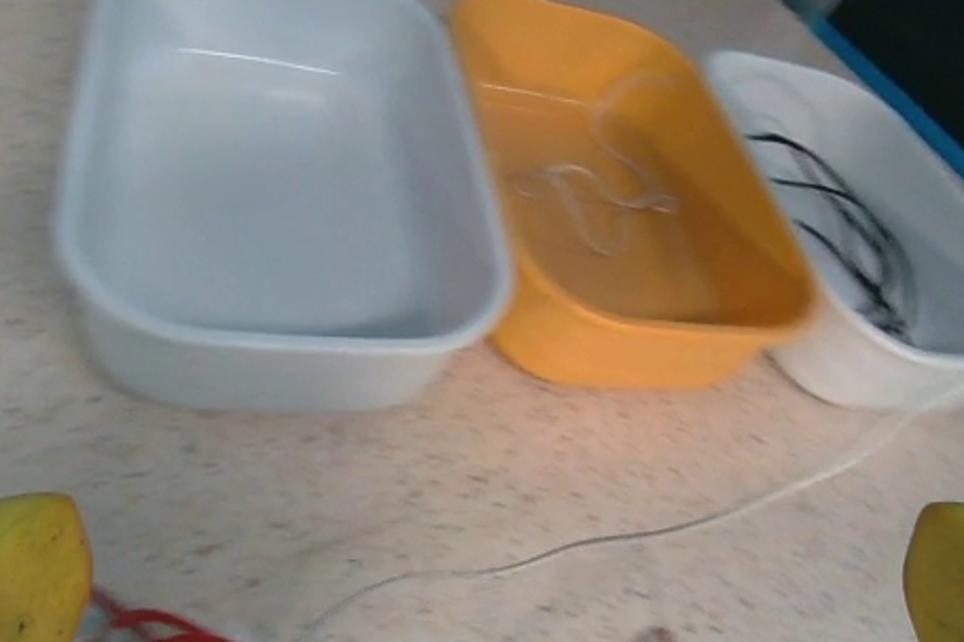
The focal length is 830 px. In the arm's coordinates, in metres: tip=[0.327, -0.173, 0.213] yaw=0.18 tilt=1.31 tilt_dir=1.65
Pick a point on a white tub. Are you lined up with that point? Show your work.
White tub: pixel (278, 223)
Where the gripper would land if lowered straight down: below the image
Offset right in the image ≈ -0.038 m
Offset up in the image ≈ 0.241 m
Image right, in the arm's axes = (cos(yaw), sin(yaw)) = (cos(0.18), sin(0.18)) = (0.984, 0.179)
Image up, in the arm's axes = (-sin(yaw), cos(yaw)) = (-0.179, 0.984)
Move = offset right × image right + offset up × image up = -0.038 × (0.984, 0.179) + 0.241 × (-0.179, 0.984) = (-0.081, 0.230) m
New position = tip + move = (0.327, -0.173) + (-0.081, 0.230) = (0.246, 0.057) m
Distance to move = √((-0.081)² + 0.230²) = 0.244 m
Lined up (within 0.02 m)? 0.244 ≥ 0.02, so no
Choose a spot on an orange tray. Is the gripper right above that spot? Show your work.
Orange tray: pixel (659, 259)
Where the gripper would land if lowered straight down: below the image
Offset right in the image ≈ 0.168 m
Offset up in the image ≈ 0.290 m
Image right, in the arm's axes = (cos(yaw), sin(yaw)) = (cos(0.18), sin(0.18)) = (0.984, 0.179)
Image up, in the arm's axes = (-sin(yaw), cos(yaw)) = (-0.179, 0.984)
Move = offset right × image right + offset up × image up = 0.168 × (0.984, 0.179) + 0.290 × (-0.179, 0.984) = (0.113, 0.315) m
New position = tip + move = (0.327, -0.173) + (0.113, 0.315) = (0.440, 0.142) m
Distance to move = √(0.113² + 0.315²) = 0.335 m
Lined up (within 0.02 m)? 0.335 ≥ 0.02, so no
